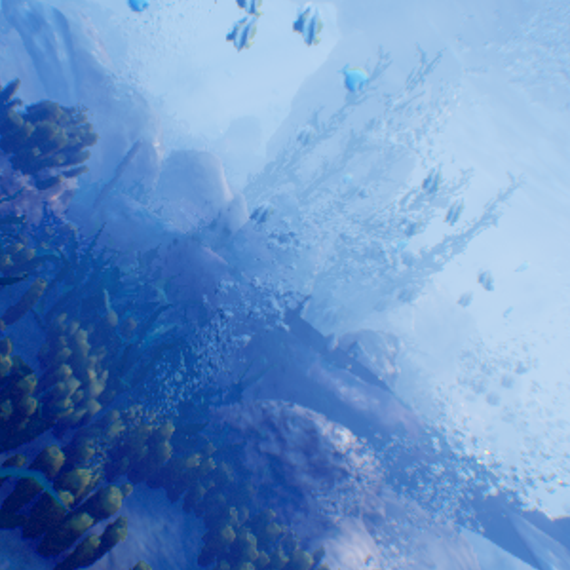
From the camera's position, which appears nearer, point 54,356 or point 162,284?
point 54,356

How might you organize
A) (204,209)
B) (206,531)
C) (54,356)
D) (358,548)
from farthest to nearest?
(204,209) → (358,548) → (206,531) → (54,356)

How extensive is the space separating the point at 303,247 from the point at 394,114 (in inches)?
636

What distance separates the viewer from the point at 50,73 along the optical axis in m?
12.6

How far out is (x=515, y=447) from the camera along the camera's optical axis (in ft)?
116

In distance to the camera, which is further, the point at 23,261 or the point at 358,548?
the point at 358,548

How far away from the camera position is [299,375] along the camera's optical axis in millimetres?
9930

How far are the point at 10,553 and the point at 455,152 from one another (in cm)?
4959

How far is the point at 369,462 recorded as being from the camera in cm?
901

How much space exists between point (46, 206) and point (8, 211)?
0.59 m

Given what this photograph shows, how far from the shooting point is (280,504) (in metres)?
7.56

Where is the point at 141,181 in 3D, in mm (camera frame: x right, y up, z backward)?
(-3316, 2396, -13464)

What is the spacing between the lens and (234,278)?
10113mm

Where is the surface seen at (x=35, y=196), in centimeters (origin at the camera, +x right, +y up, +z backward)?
(-322, 114, -741)

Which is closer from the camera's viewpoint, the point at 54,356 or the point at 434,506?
the point at 54,356

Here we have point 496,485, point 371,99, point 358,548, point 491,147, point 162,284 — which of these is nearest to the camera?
point 358,548

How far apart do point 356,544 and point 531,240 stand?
168 feet

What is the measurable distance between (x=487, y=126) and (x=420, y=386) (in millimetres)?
21195

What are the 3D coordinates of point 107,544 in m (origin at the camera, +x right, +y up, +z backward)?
(-1.40, -2.00, -4.75)

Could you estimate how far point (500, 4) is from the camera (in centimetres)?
2302

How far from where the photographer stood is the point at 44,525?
4.48 metres

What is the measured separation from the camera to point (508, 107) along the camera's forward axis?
103ft

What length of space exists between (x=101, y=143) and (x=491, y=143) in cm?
3194
